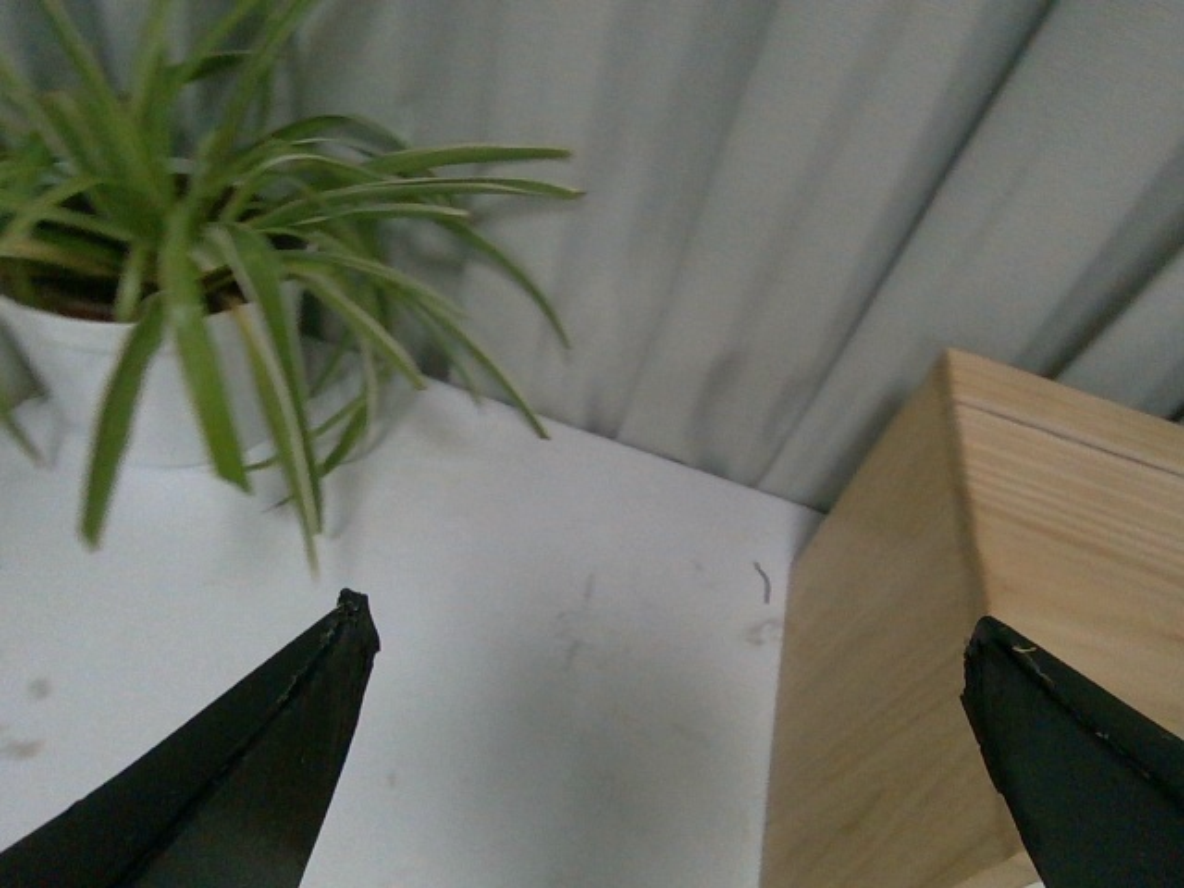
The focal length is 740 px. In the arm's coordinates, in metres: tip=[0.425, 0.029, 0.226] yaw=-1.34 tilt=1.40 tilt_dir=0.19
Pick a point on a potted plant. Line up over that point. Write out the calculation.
Potted plant: pixel (130, 254)
Going straight down, the gripper lands: below the picture
Error right in the picture ≈ -0.239 m
Error up in the picture ≈ 0.326 m
Picture right, in the arm's axes = (cos(yaw), sin(yaw)) = (cos(-1.34), sin(-1.34)) = (0.229, -0.973)
Picture up, in the arm's axes = (-sin(yaw), cos(yaw)) = (0.973, 0.229)
Move = error right * picture right + error up * picture up = -0.239 * (0.229, -0.973) + 0.326 * (0.973, 0.229) = (0.262, 0.307) m
Goal = tip + move = (0.425, 0.029) + (0.262, 0.307) = (0.687, 0.336) m
Length of the move = sqrt(0.262^2 + 0.307^2) = 0.404 m
Lined up before moving (within 0.02 m)? 0.404 >= 0.02, so no
